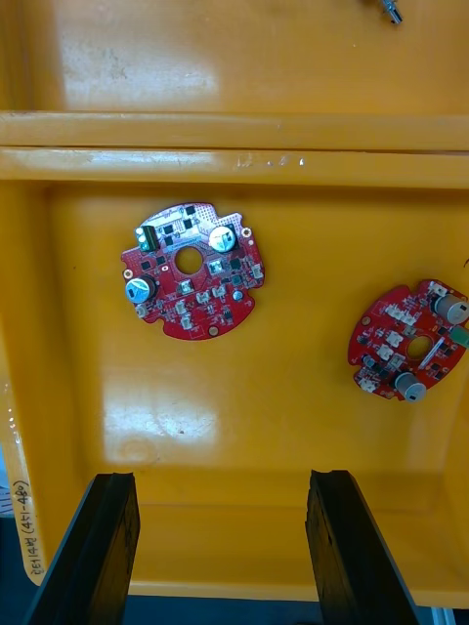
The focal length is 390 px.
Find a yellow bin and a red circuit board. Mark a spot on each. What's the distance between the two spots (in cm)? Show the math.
Yellow bin: pixel (347, 157), depth ≈ 18.0 cm
Red circuit board: pixel (401, 315), depth ≈ 25.6 cm
Gap across the image ≈ 9.8 cm
Depth gap = 25.6 - 18.0 = 7.6 cm
Straight-line distance = √(gap across the image² + depth gap²) = √(9.8² + 7.6²) = 12.4 cm
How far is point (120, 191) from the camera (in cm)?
25.1
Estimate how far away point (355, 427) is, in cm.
30.4
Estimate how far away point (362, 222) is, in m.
0.252
